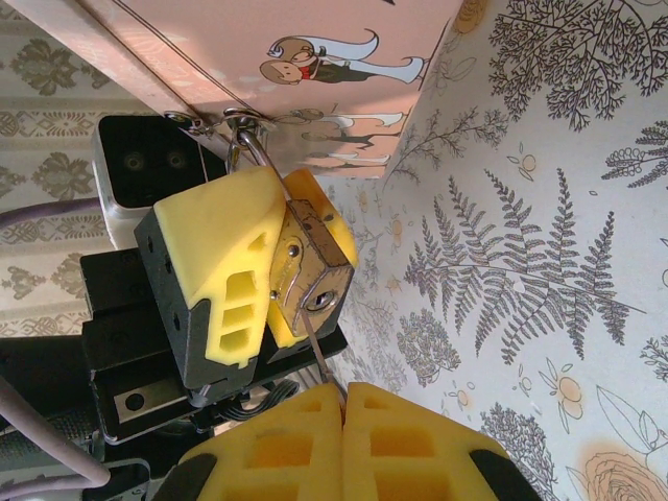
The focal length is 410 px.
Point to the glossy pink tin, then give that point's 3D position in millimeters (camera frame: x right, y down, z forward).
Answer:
[313,37], at (-5, -49, 93)

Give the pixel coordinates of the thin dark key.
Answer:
(315, 350)

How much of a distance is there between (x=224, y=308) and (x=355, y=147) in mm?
87

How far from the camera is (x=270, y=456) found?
72mm

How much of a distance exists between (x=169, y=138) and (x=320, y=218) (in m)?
0.110

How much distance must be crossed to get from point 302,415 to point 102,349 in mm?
102

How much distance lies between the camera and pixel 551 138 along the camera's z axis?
168 mm

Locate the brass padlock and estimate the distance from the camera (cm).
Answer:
(313, 273), 10.1 cm

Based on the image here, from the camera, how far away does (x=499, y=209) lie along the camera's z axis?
20.1 cm

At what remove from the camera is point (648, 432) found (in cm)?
14.5

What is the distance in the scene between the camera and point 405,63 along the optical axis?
0.345ft

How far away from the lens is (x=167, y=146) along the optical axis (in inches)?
7.16

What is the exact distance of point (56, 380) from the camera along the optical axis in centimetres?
19.3

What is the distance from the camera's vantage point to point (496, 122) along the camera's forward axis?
0.196 metres

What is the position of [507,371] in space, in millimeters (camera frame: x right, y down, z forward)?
(87, 62, 207)

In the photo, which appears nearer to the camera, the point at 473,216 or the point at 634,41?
the point at 634,41

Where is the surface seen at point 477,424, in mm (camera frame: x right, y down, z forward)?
(82, 101, 235)

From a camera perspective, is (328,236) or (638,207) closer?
(328,236)

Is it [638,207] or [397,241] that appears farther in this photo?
[397,241]

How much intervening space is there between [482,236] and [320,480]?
0.181 m
